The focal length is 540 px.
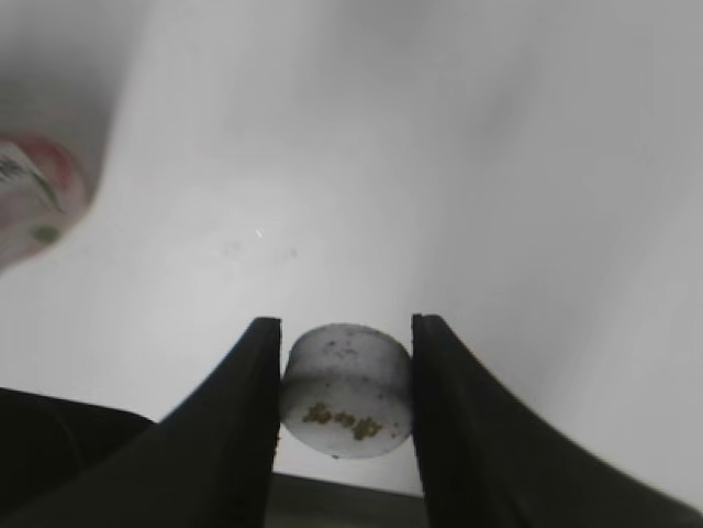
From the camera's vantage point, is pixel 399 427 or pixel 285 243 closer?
pixel 399 427

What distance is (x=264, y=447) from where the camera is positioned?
95 millimetres

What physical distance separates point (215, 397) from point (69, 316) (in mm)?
262

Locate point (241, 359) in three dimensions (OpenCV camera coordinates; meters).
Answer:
(-0.020, 0.021, 0.096)

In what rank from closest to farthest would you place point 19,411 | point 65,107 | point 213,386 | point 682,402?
point 213,386, point 65,107, point 682,402, point 19,411

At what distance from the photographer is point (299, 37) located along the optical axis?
0.912 feet

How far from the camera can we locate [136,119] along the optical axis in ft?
0.931

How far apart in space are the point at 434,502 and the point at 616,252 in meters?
0.252

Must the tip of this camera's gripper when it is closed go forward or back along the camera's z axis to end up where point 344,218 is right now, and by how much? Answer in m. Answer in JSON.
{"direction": "forward", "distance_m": 0.177}

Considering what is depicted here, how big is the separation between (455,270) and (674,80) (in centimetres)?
15.2

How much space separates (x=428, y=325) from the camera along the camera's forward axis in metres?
0.112

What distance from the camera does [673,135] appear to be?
0.293 meters

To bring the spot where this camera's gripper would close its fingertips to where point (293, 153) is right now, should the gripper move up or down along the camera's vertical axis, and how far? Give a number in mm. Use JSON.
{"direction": "up", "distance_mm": 74}

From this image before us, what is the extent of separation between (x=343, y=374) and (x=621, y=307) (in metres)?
0.263

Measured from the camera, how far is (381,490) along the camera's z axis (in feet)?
1.145

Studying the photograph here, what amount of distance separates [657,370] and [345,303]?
0.626 feet

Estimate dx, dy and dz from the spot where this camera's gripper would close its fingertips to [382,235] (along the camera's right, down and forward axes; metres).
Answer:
(0.017, -0.030, 0.180)

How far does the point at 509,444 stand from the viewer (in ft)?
0.235

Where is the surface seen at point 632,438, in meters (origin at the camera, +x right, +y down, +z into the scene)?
(0.172, 0.120, 0.336)

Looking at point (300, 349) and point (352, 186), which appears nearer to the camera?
point (300, 349)

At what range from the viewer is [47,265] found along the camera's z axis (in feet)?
0.982

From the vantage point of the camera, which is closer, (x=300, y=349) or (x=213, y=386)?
(x=213, y=386)

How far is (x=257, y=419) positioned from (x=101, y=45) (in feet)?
0.831

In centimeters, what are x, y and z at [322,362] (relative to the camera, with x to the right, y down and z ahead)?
(-0.6, 2.3, 10.5)

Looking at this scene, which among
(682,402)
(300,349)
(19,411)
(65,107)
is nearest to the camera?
(300,349)

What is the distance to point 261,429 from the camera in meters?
0.092

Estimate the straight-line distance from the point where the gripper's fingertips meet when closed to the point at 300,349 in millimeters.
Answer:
16
